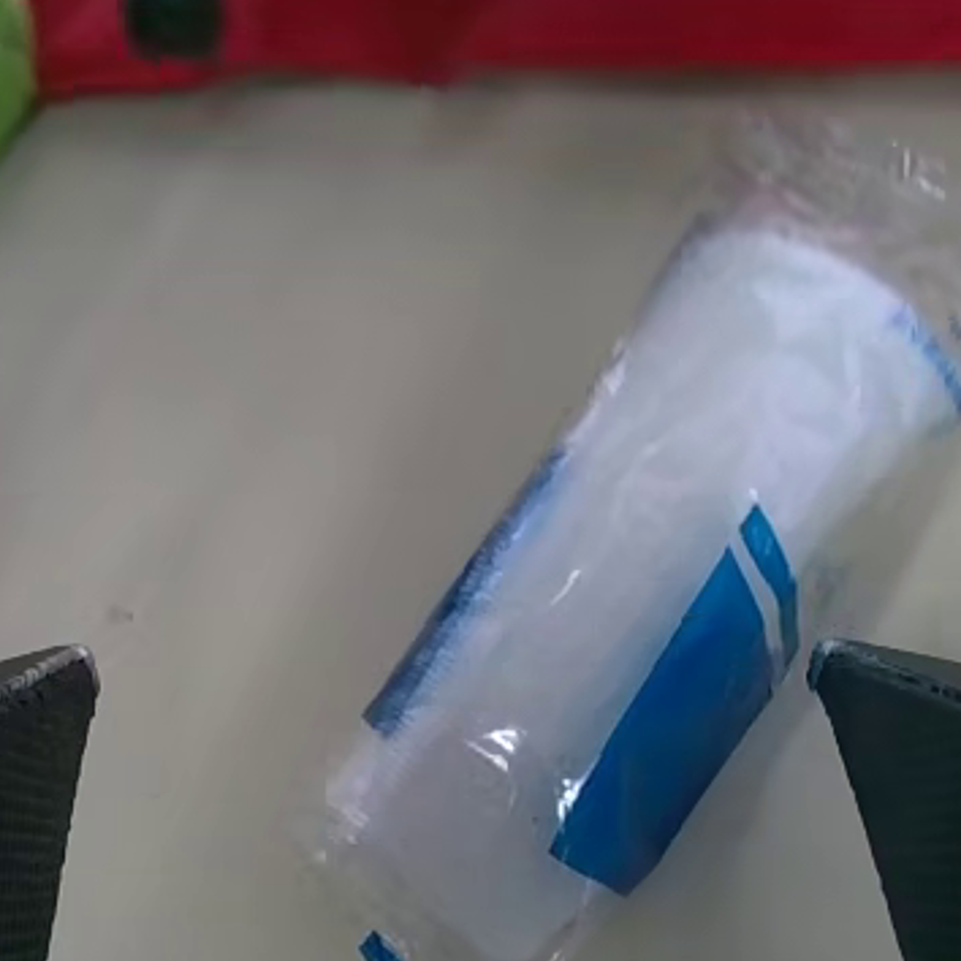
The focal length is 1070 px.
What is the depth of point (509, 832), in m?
0.12
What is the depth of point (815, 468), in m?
0.12
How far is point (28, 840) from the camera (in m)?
0.08
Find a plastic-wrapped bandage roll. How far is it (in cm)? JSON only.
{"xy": [661, 707], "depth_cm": 11.9}
